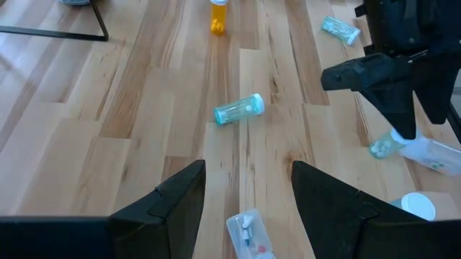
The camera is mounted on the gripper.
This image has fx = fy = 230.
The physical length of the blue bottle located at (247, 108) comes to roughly 64 mm.
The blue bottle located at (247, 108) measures 23 mm across.
